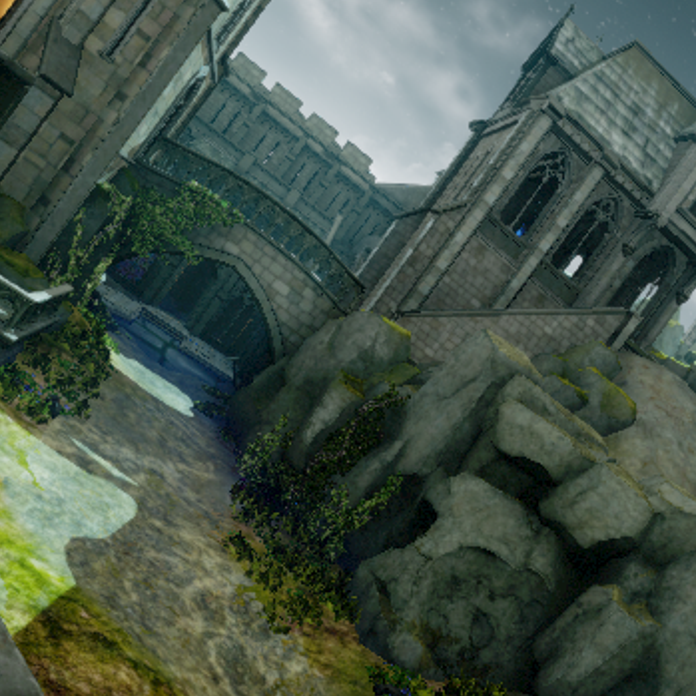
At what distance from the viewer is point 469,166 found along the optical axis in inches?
1259

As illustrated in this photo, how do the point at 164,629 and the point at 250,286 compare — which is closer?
the point at 164,629

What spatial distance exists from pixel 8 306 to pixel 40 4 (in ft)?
26.8

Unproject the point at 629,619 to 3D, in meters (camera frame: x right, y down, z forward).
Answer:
(5.96, 5.72, 13.38)

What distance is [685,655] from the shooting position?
43.6ft

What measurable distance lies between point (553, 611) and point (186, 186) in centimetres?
1701

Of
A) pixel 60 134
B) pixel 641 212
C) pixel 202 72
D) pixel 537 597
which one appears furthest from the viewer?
pixel 641 212

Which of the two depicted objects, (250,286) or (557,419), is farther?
(250,286)

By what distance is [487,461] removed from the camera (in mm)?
16804

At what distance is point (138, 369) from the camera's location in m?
24.4

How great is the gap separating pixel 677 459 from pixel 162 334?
25818 millimetres

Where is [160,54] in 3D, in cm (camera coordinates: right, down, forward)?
(-521, -822, 1791)

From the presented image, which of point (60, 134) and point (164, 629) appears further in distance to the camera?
point (60, 134)

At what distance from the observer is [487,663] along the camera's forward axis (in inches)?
562

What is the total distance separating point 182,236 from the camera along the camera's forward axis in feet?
72.0

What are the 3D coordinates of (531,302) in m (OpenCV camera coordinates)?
(8.25, -2.08, 28.22)

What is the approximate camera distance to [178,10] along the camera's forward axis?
1813 centimetres

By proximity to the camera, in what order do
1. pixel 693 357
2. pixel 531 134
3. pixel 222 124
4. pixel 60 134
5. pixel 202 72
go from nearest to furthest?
pixel 60 134 → pixel 202 72 → pixel 531 134 → pixel 222 124 → pixel 693 357

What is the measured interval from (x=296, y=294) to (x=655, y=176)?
17775 millimetres

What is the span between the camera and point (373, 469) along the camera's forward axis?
18770 millimetres

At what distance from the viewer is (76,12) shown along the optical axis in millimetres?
17060

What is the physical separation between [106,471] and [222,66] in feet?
57.1

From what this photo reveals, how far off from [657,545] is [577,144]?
1875 centimetres
